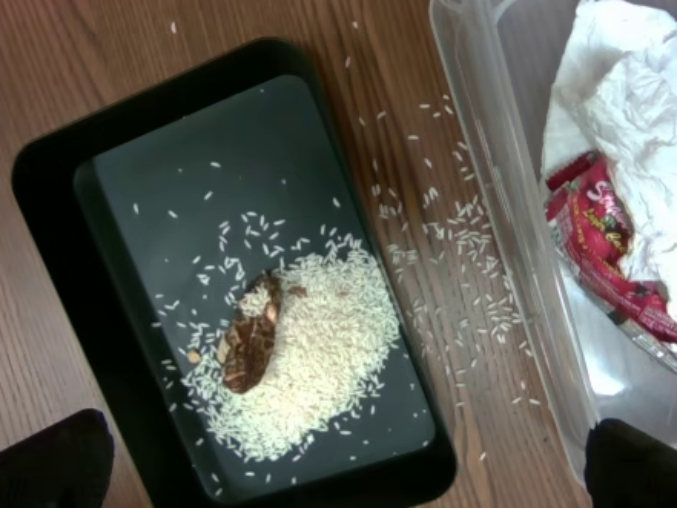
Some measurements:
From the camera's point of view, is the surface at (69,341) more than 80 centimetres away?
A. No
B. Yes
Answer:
A
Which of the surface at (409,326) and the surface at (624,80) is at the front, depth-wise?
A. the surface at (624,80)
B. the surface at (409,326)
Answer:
A
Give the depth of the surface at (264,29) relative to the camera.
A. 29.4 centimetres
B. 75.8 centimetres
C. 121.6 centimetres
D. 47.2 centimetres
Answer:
A
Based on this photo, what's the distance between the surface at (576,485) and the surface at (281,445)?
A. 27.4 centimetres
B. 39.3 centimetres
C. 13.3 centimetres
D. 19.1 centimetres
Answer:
D
